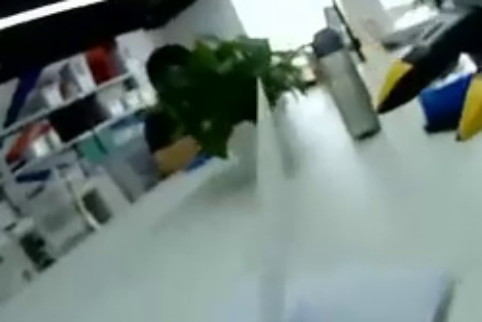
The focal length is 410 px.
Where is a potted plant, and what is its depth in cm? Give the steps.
Pixel: (207, 93)
Endpoints: (179, 128), (270, 48)
Size in pixels = √((270 - 179)² + (128 - 48)²) = 121 px
True size ≈ 26.0 cm
Depth = focal length × true size / size in pixels = 410 × 26.0 / 121 = 88.1 cm
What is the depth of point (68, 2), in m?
4.13
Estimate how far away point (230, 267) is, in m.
0.57
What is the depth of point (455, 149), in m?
0.56
